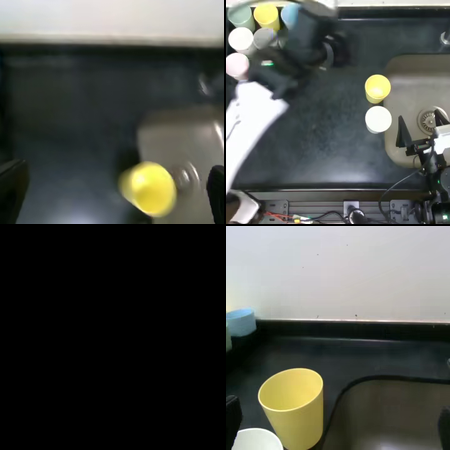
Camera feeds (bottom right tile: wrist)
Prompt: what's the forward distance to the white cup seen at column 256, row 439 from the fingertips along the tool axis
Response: about 9.7cm

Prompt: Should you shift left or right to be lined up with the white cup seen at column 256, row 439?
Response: left

